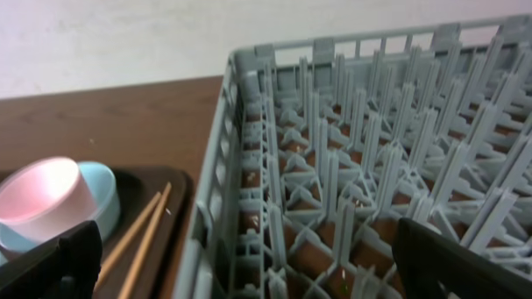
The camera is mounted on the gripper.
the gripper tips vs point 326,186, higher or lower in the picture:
Lower.
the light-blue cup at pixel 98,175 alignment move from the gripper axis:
Left: 18.3 cm / down: 11.1 cm.
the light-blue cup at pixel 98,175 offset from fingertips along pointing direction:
22.0 cm.
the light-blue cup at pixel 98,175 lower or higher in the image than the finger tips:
Higher.
